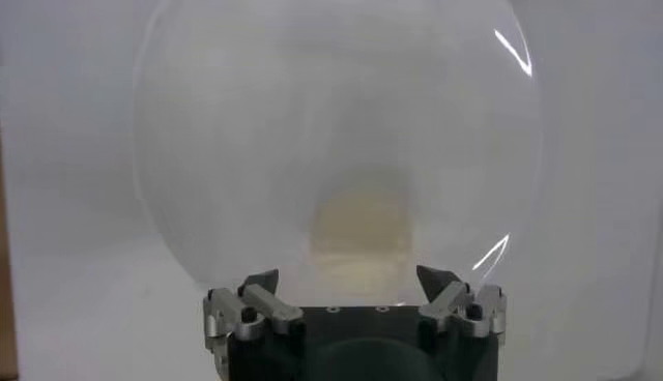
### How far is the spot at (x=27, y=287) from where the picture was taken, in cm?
roughly 22.5 centimetres

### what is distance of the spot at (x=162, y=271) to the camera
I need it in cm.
roughly 24.4 centimetres

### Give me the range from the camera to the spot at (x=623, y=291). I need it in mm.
roughly 360 millimetres

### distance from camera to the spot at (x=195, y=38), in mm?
roughly 221 millimetres

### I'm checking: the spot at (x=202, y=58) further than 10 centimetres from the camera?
yes

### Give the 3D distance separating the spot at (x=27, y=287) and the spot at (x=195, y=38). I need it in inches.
roughly 7.8 inches

